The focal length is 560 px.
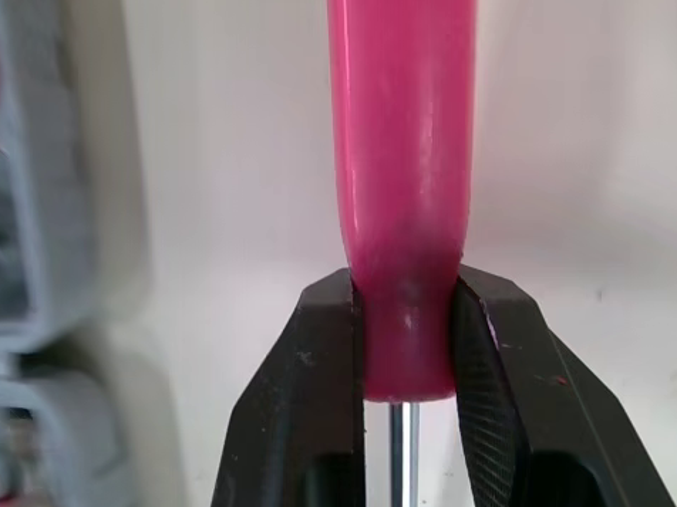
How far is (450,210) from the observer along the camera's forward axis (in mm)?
85

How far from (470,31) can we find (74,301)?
120 millimetres

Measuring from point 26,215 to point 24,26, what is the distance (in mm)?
45

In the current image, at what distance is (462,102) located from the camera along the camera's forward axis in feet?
0.271

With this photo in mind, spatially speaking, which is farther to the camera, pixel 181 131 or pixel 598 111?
pixel 181 131

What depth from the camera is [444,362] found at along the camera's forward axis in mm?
90

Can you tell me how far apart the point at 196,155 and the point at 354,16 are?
0.231ft

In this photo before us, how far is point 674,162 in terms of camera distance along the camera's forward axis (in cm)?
10.0

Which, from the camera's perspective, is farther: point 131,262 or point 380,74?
point 131,262

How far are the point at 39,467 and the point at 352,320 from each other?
0.440 feet

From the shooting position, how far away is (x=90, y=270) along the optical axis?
0.487 ft

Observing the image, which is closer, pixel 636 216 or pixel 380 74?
pixel 380 74

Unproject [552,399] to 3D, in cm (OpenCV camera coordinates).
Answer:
(2.5, 1.7, 6.4)

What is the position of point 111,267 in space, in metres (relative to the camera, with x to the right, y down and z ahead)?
(-0.062, 0.004, 0.153)

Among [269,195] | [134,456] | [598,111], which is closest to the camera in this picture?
[598,111]

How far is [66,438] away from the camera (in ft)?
0.483

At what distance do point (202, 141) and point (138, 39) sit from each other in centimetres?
3.0

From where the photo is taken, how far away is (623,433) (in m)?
0.061

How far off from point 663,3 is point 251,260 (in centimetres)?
10.0

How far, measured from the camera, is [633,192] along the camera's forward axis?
103 mm

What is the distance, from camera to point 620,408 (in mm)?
64

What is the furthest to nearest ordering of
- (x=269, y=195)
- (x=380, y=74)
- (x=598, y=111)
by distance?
(x=269, y=195) > (x=598, y=111) > (x=380, y=74)

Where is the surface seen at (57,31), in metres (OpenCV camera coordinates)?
(-0.070, -0.055, 0.138)
